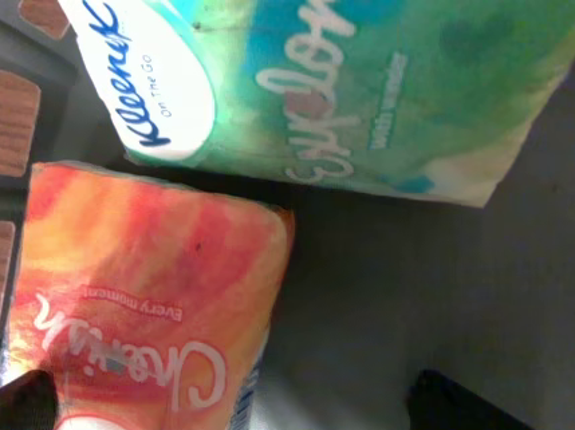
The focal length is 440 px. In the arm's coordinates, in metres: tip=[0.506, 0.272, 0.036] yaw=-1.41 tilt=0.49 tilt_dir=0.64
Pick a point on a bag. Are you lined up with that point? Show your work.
Bag: at (369, 95)
Spot straight below the gripper: (223, 395)
Error right in the picture ~ 0.027 m
Error up in the picture ~ 0.055 m
Picture right, in the arm's axes = (cos(yaw), sin(yaw)) = (cos(-1.41), sin(-1.41)) = (0.160, -0.987)
Picture up, in the arm's axes = (-sin(yaw), cos(yaw)) = (0.987, 0.160)
Move = error right * picture right + error up * picture up = 0.027 * (0.160, -0.987) + 0.055 * (0.987, 0.160) = (0.059, -0.018) m
Target = tip + move = (0.506, 0.272) + (0.059, -0.018) = (0.565, 0.254) m
Length of the move = sqrt(0.059**2 + (-0.018)**2) = 0.062 m
Lined up (within 0.02 m)? 0.062 >= 0.02, so no
